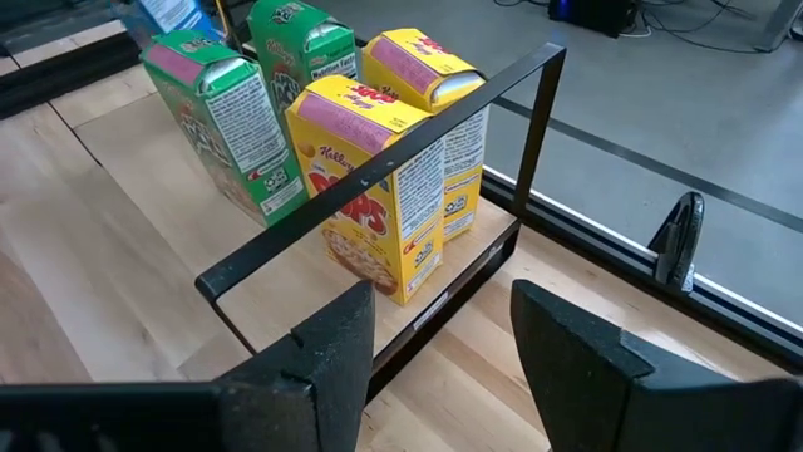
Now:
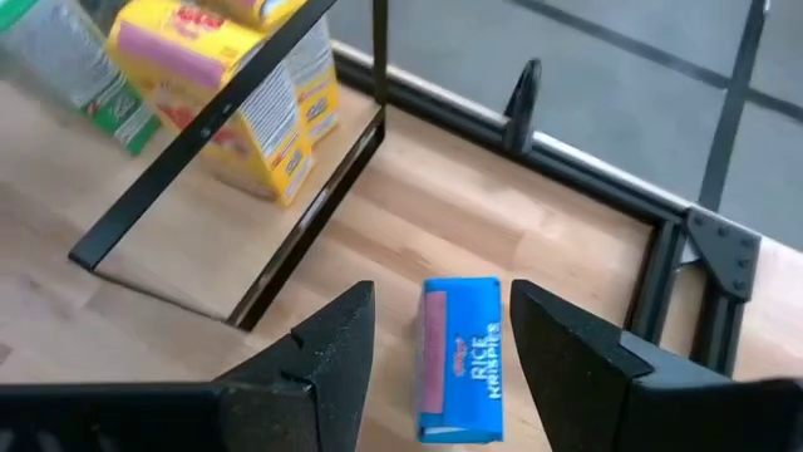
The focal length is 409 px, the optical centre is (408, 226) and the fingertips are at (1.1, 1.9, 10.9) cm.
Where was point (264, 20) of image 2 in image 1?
[433, 103]
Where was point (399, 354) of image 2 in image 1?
out of view
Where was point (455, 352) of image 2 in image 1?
out of view
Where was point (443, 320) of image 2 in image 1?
out of view
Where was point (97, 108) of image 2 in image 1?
[256, 177]
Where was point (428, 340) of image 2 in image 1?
out of view
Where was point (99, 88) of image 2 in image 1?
[264, 160]
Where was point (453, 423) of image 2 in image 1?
out of view
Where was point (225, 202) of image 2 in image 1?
[341, 286]
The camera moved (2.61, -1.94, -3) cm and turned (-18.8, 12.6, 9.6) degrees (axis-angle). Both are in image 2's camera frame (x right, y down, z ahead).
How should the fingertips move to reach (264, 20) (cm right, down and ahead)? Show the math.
Same point in image 1: (433, 103)
Lens distortion: small
Corrected for the turn = (433, 103) rotated by (18.8, -12.6, -9.6) degrees = (300, -65)
Disparity in y = -65 - 20 = -85 px
Pixels from centre = -65 - 226 = -291 px
Depth = (focal length * move down - pixels from centre * move ahead) / disparity = (409 * (-1.94) - (-291) * (-3)) / (-85) = (-793.46 - 873) / (-85) = -1666.46 / (-85) = 19.6 cm
Right of the camera ≈ -7.0 cm
Down from the camera ≈ -10.0 cm
Offset = (right, down, depth) - fingertips = (-7.0, -10.0, 19.6) - (1.1, 1.9, 10.9) = (-8.1, -11.9, 8.7) cm
Between the fingers? no
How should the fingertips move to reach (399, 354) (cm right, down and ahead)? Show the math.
Same point in image 1: out of view, so can't triangulate
Depth ≈ 30.6 cm
Right of the camera = (x - centre x) * depth / focal length = (399 - 408) * 30.6 / 409 = -0.7 cm
Down from the camera = (y - centre y) * depth / focal length = (354 - 226) * 30.6 / 409 = 9.6 cm
Offset = (right, down, depth) - fingertips = (-0.7, 9.6, 30.6) - (1.1, 1.9, 10.9) = (-1.8, 7.7, 19.7) cm
Between the fingers? no
